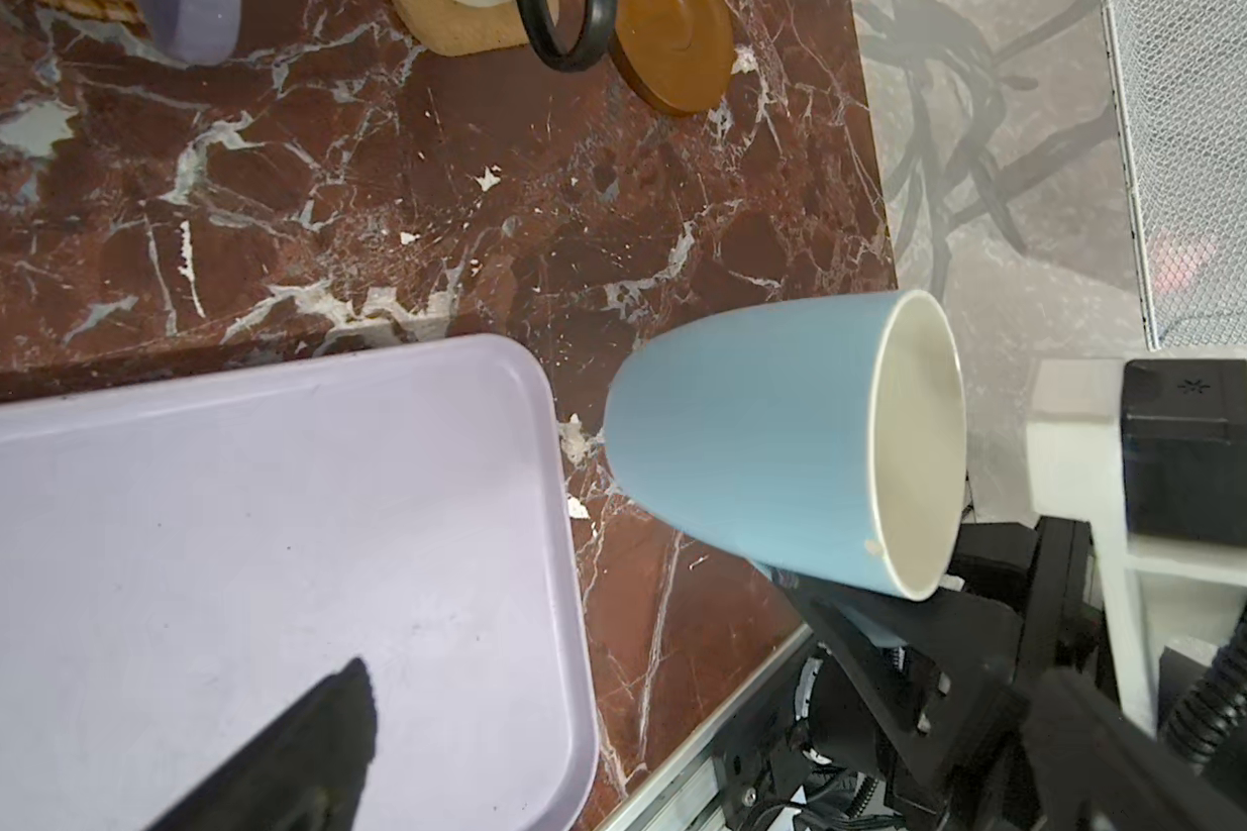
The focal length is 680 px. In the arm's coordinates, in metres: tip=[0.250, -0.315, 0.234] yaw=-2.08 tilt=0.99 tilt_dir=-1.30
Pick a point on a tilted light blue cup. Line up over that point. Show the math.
Tilted light blue cup: pixel (751, 432)
Where the gripper would land: (234, 551)
Offset right in the picture: about 0.082 m
Offset up in the picture: about 0.038 m
Picture right, in the arm's axes = (cos(yaw), sin(yaw)) = (cos(-2.08), sin(-2.08)) = (-0.487, -0.873)
Picture up, in the arm's axes = (-sin(yaw), cos(yaw)) = (0.873, -0.487)
Move = offset right * picture right + offset up * picture up = 0.082 * (-0.487, -0.873) + 0.038 * (0.873, -0.487) = (-0.007, -0.090) m
Target = tip + move = (0.250, -0.315) + (-0.007, -0.090) = (0.243, -0.405) m
Length of the move = sqrt((-0.007)^2 + (-0.090)^2) = 0.090 m
Lined up before moving (within 0.02 m)? 0.090 >= 0.02, so no
